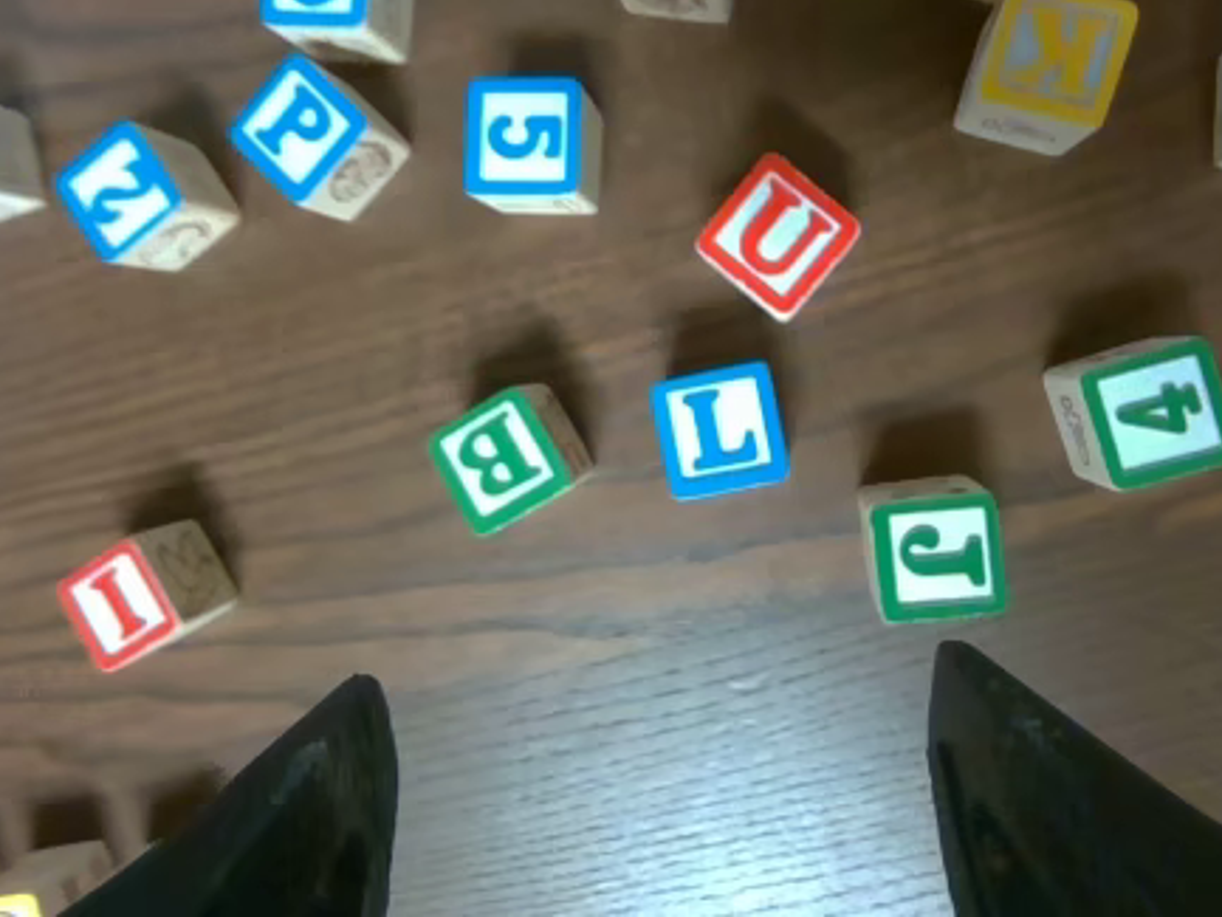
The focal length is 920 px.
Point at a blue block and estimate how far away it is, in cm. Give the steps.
Pixel: (715, 407)
Edges: (709, 373), (732, 492)
Size in the image = √((732 − 709)² + (492 − 373)²) = 121 px
Real size ≈ 3.0 cm
Distance = focal length × real size / size in the image = 920 × 3.0 / 121 = 22.8 cm
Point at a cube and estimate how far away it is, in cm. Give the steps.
Pixel: (1141, 393)
Edges: (1124, 349), (1162, 482)
Size in the image = √((1162 − 1124)² + (482 − 349)²) = 138 px
Real size ≈ 3.2 cm
Distance = focal length × real size / size in the image = 920 × 3.2 / 138 = 21.3 cm
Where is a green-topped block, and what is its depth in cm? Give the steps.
Pixel: (929, 517)
Edges: (924, 482), (944, 619)
Size in the image = √((944 − 924)² + (619 − 482)²) = 138 px
Real size ≈ 3.4 cm
Distance = focal length × real size / size in the image = 920 × 3.4 / 138 = 22.7 cm
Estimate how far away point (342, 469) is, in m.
0.278
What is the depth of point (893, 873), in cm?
25.8
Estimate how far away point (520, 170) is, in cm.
23.5
